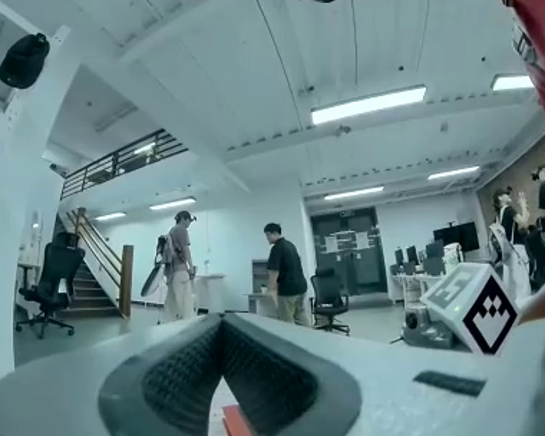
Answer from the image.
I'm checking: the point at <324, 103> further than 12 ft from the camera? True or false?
false
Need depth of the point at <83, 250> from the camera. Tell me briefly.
About 6.0 ft.
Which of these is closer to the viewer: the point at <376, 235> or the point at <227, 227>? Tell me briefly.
The closer one is the point at <227, 227>.
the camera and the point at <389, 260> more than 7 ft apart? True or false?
true
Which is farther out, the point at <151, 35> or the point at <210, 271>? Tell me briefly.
My answer is the point at <210, 271>.
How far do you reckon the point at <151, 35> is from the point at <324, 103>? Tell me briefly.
About 6.7 ft, straight-line.
